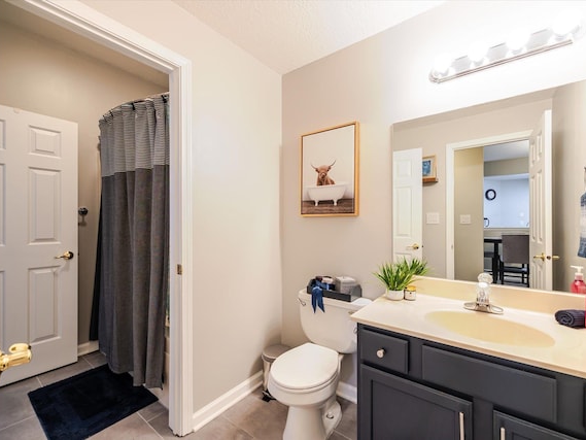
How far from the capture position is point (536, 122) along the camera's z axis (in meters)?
1.26

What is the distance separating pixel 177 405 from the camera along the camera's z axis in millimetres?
1560

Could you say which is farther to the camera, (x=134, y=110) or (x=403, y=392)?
(x=134, y=110)

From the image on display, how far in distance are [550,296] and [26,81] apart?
3.65 m

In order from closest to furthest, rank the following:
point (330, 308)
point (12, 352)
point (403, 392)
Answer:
point (12, 352) < point (403, 392) < point (330, 308)

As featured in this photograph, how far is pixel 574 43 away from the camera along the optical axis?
1.15 metres

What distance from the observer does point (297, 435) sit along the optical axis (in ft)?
4.62

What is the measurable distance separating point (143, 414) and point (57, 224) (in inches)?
62.9

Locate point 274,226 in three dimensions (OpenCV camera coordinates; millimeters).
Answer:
(-144, 49, 2191)

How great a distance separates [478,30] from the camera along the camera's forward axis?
4.52 ft

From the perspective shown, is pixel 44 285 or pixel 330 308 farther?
pixel 44 285

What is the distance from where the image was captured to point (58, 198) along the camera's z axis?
2.25 metres

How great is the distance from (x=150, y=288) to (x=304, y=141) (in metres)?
1.46

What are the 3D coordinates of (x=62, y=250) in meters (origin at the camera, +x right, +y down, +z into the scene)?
(-1.85, 0.25, 2.26)

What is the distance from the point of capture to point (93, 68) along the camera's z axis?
2479 millimetres

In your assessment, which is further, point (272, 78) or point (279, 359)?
point (272, 78)

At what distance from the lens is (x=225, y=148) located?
1803 mm

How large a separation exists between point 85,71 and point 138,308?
6.94 ft

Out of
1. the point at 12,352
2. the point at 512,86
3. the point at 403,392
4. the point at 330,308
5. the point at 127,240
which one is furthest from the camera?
the point at 127,240

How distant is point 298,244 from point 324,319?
0.62 meters

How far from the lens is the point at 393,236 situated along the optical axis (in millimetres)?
1647

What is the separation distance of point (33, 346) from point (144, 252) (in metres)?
1.20

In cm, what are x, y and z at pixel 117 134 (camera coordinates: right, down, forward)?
(-130, -64, 208)
